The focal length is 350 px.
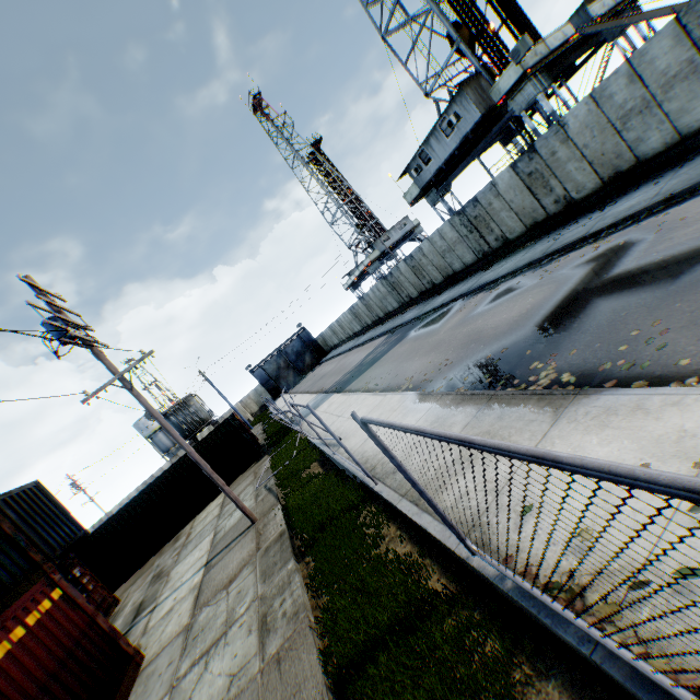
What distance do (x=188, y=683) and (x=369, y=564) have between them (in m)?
4.01

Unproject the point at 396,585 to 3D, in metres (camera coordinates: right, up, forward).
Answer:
(0.61, -3.11, 4.62)

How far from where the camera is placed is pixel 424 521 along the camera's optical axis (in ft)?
17.1

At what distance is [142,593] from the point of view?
1355 centimetres

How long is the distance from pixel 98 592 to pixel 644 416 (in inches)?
774

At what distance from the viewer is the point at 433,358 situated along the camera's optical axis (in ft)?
42.1

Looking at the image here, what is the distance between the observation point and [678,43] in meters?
9.32

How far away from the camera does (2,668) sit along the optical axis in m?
5.82

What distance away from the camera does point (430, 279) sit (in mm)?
24531

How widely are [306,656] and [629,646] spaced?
3900mm

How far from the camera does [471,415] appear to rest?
686 centimetres

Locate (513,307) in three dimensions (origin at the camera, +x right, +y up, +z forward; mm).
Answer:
(5205, 1340, 11141)

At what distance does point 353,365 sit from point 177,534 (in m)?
14.9

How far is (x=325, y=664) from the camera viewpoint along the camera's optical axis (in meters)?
4.47

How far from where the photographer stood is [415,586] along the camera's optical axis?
4.48m

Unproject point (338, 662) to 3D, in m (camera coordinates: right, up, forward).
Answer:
(-0.14, -3.77, 4.23)

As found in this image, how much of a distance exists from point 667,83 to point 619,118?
4.41 feet

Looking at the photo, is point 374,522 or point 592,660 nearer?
point 592,660

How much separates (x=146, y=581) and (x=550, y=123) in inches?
1148

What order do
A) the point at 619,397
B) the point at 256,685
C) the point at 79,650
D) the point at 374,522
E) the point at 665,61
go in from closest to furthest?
the point at 619,397 < the point at 256,685 < the point at 374,522 < the point at 79,650 < the point at 665,61

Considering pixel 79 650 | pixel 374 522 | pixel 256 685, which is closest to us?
pixel 256 685

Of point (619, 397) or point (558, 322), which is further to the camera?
point (558, 322)

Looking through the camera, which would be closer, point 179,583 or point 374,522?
point 374,522
